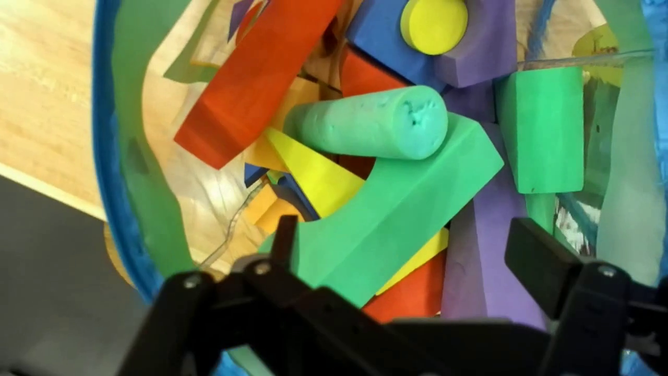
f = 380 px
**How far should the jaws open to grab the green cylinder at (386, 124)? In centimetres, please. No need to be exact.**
3 centimetres.

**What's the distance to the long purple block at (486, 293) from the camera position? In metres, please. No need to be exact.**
0.23 metres.

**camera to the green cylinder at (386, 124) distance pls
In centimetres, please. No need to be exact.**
19 centimetres.

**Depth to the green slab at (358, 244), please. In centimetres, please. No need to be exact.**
21 centimetres.

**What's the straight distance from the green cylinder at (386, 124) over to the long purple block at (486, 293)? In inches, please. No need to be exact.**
5 inches.

